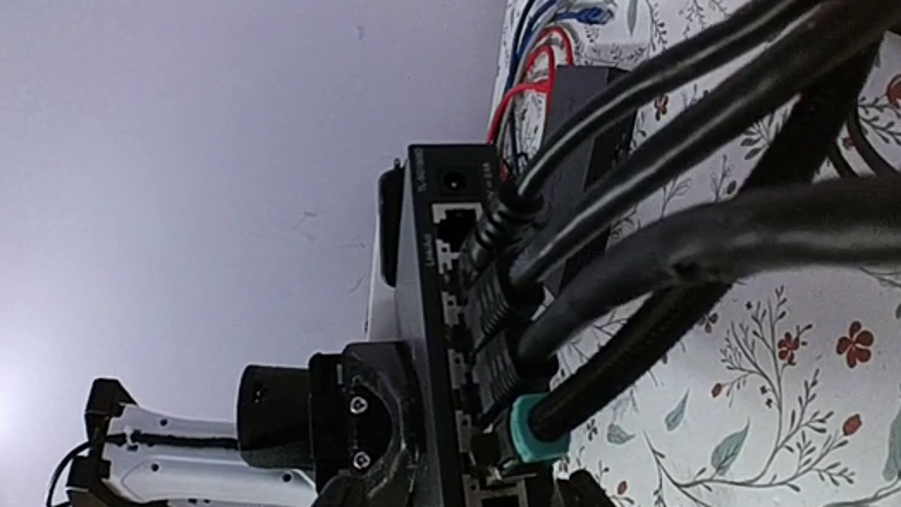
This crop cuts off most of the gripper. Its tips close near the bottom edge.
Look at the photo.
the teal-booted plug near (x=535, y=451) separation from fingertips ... 1.7 centimetres
